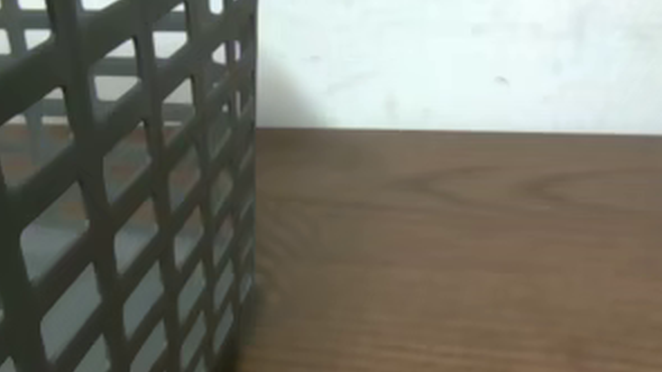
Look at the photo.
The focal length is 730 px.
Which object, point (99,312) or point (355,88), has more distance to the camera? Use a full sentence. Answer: For point (99,312) versus point (355,88), the deeper object is point (355,88).
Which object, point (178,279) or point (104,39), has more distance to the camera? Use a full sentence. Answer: For point (178,279) versus point (104,39), the deeper object is point (178,279).
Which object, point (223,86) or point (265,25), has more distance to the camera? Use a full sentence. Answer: For point (223,86) versus point (265,25), the deeper object is point (265,25).
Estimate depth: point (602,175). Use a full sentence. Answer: Point (602,175) sits 0.535 metres from the camera.
